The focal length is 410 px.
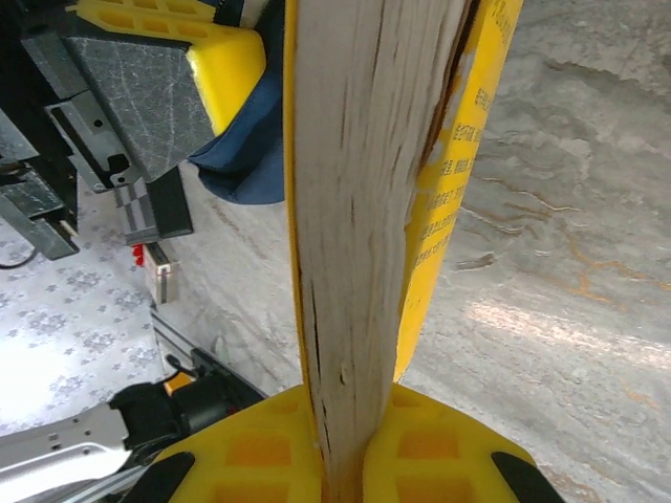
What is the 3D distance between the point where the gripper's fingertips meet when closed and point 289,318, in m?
0.295

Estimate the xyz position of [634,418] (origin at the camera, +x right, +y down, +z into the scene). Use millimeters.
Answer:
(130, 73, 176)

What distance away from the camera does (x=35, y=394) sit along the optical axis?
0.673 meters

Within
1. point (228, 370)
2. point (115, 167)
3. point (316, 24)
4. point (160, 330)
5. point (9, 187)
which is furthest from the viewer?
point (160, 330)

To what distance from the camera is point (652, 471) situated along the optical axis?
17.6 cm

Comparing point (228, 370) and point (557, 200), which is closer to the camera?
point (557, 200)

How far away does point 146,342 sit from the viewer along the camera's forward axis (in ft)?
2.578

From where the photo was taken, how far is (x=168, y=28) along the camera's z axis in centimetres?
13.9

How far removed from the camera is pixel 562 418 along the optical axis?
7.93 inches

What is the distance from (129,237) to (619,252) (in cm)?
60.4

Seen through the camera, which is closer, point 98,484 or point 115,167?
point 115,167

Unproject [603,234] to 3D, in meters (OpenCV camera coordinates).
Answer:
(0.111, -0.007, 0.169)

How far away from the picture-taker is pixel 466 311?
23.1 cm

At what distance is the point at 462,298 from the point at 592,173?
93 millimetres

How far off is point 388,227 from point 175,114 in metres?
0.117

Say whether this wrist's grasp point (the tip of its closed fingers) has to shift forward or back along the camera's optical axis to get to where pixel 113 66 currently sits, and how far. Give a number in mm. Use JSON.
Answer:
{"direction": "forward", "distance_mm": 34}

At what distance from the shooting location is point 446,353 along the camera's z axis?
0.249 meters

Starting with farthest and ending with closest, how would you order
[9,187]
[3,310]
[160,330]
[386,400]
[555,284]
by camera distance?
1. [160,330]
2. [3,310]
3. [555,284]
4. [9,187]
5. [386,400]

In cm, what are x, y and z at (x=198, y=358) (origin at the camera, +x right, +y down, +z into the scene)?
(-20.5, 15.8, 60.4)

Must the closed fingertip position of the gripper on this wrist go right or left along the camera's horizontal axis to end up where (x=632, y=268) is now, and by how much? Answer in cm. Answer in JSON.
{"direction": "right", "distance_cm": 11.9}

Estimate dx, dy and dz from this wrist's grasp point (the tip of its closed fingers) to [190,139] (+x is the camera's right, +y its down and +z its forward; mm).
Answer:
(-57, -78, 62)

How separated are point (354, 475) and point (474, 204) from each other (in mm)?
169

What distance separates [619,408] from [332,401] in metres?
0.177

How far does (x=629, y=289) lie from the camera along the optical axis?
0.547 feet

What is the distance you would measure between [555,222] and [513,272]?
3.3 cm

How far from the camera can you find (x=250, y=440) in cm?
7.1

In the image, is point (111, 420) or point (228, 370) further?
point (228, 370)
